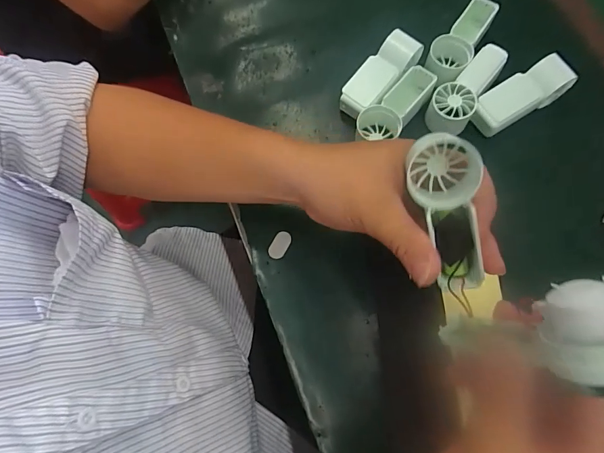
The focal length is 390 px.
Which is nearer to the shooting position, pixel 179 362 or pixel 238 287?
pixel 179 362

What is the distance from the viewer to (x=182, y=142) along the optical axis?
11.44 inches

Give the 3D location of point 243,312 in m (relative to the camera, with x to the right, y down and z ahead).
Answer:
(-0.070, 0.103, 0.473)

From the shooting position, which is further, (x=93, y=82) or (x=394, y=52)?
(x=394, y=52)

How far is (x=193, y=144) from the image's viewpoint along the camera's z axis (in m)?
0.29

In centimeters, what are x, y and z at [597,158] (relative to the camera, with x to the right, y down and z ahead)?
(26.4, -6.1, 35.2)

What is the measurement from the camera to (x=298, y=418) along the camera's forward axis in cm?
43.9

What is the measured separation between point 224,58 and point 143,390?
1.076 ft

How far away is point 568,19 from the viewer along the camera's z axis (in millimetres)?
432

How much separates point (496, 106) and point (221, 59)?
278mm

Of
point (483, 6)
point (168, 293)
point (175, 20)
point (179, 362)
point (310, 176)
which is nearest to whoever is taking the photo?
point (310, 176)

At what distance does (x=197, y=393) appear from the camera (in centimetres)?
30.3

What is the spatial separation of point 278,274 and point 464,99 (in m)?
0.23

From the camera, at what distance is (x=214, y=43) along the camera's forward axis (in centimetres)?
43.0

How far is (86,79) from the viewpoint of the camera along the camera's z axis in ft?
1.00

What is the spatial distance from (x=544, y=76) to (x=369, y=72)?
15.7 centimetres

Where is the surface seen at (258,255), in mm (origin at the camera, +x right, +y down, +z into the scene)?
(-39, 26, 353)

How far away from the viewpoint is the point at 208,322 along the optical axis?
0.36 metres

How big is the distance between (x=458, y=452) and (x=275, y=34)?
424mm

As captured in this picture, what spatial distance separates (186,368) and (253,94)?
10.70 inches

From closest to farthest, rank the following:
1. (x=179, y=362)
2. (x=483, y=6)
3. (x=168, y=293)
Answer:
1. (x=179, y=362)
2. (x=168, y=293)
3. (x=483, y=6)

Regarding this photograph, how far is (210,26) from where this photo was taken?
17.39 inches

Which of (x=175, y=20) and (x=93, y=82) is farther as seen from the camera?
(x=175, y=20)
